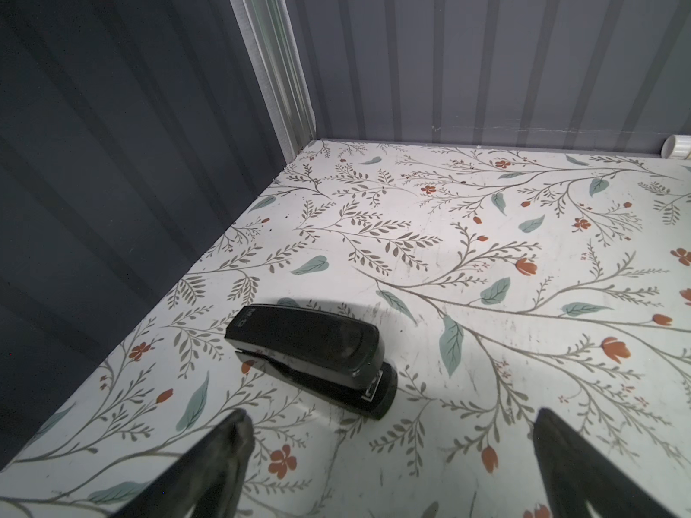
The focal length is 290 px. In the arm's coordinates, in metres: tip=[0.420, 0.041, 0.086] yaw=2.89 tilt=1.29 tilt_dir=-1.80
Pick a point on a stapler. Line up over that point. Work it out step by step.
Stapler: at (308, 355)
Going straight down, the gripper lands at: (399, 478)
Offset right in the picture ~ -0.044 m
Offset up in the picture ~ 0.041 m
Picture right, in the arm's axes = (cos(yaw), sin(yaw)) = (cos(2.89), sin(2.89)) = (-0.969, 0.249)
Picture up, in the arm's axes = (-sin(yaw), cos(yaw)) = (-0.249, -0.969)
Move = offset right * picture right + offset up * picture up = -0.044 * (-0.969, 0.249) + 0.041 * (-0.249, -0.969) = (0.032, -0.051) m
Goal = tip + move = (0.420, 0.041) + (0.032, -0.051) = (0.452, -0.010) m
Length of the move = sqrt(0.032**2 + (-0.051)**2) = 0.060 m
Lined up already (within 0.02 m)? 0.060 >= 0.02, so no
